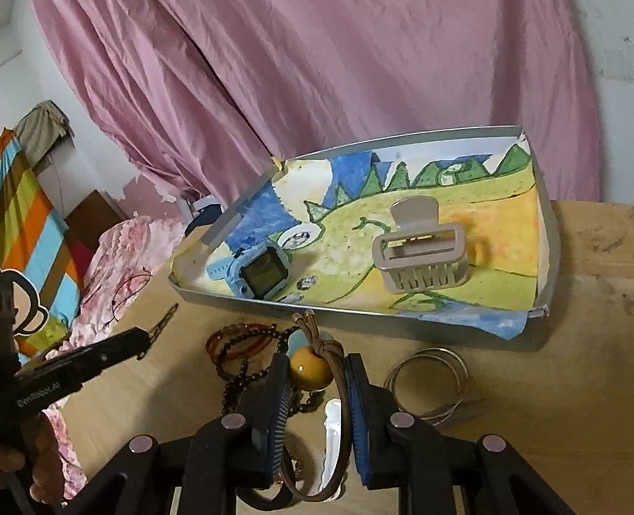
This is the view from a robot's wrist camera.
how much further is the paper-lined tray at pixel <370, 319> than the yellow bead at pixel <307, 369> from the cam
Roughly 6 centimeters farther from the camera.
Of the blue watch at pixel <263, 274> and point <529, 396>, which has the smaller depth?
point <529, 396>
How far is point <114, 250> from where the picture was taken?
Looks like 177 centimeters.
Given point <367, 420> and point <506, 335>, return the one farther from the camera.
My answer is point <506, 335>.
